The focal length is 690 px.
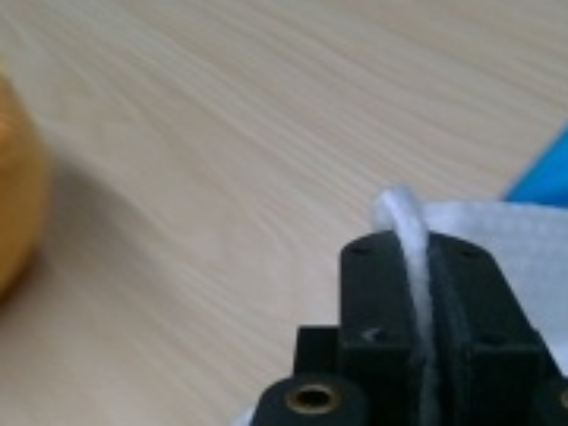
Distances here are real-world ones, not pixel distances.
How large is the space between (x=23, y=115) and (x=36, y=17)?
0.221 meters

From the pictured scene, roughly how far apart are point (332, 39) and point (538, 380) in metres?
0.331

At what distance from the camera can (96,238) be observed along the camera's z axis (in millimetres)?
291

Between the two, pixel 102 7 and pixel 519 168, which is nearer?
pixel 519 168

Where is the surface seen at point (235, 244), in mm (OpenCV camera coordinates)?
(-19, 13, 277)

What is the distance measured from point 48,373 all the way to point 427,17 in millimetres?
275

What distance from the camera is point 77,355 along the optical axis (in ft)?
0.815

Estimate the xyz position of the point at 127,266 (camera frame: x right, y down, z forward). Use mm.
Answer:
(-61, 21, 277)

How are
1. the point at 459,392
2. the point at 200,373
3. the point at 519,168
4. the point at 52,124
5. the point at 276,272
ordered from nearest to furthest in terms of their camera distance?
the point at 459,392 → the point at 200,373 → the point at 276,272 → the point at 519,168 → the point at 52,124

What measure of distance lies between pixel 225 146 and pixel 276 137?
0.078 ft

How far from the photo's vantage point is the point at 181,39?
0.403 m

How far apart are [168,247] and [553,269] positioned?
0.576 ft

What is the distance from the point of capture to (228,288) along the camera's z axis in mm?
261

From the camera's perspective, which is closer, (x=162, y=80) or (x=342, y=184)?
(x=342, y=184)

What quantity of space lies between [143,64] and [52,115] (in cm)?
5.8

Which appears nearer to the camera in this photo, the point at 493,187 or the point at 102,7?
the point at 493,187

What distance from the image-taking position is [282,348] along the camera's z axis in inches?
9.37

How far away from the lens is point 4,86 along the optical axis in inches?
9.70

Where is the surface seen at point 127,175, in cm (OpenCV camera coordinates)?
(-7.0, -1.7, 31.8)

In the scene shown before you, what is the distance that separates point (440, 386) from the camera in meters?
0.084

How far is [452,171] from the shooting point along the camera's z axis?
0.956 feet

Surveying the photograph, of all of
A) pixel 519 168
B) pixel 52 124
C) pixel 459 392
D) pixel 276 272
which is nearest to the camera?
pixel 459 392

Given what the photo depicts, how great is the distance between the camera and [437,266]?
94 mm
